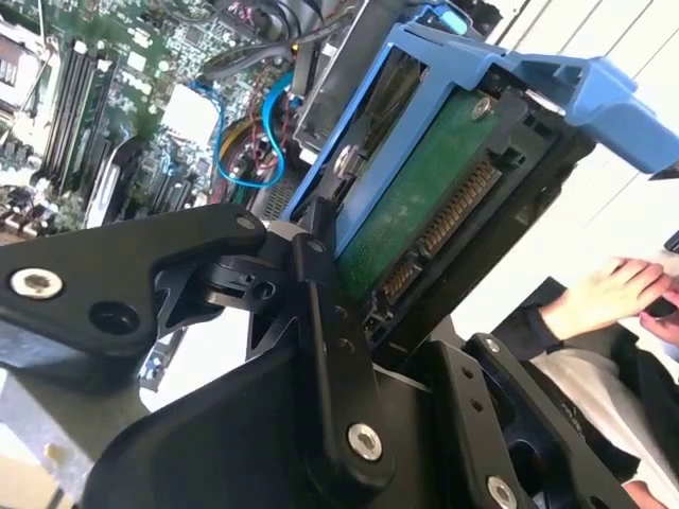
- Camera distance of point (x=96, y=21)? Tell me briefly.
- Point (x=96, y=21) appears at a camera distance of 355 mm.
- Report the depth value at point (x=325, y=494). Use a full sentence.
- In this image, the depth of point (x=325, y=494) is roughly 62 mm.
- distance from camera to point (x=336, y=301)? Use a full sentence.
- From the look of it, point (x=336, y=301) is 95 mm from the camera.
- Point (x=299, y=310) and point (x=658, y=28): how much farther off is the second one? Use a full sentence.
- In this image, point (x=658, y=28) is behind point (x=299, y=310) by roughly 275 mm.
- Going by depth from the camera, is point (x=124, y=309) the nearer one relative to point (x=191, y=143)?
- yes
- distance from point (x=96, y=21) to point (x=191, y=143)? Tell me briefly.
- The estimated distance from point (x=191, y=143) to point (x=96, y=21) is 123 mm.
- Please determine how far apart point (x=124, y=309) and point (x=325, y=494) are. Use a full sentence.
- The real-world distance between point (x=124, y=309) and point (x=325, y=494) is approximately 43 mm.
